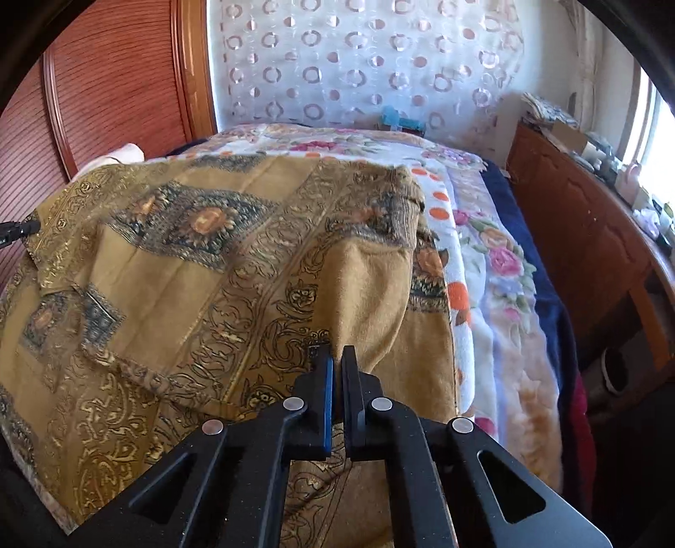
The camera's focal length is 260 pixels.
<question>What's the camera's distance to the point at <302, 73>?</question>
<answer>approx. 143.7 cm</answer>
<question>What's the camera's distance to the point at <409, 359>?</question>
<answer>approx. 13.3 cm</answer>
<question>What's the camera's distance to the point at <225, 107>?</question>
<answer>approx. 171.3 cm</answer>
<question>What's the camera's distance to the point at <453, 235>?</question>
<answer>approx. 21.2 cm</answer>
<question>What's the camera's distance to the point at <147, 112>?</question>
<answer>approx. 71.4 cm</answer>
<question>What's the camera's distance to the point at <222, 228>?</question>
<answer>approx. 19.5 cm</answer>
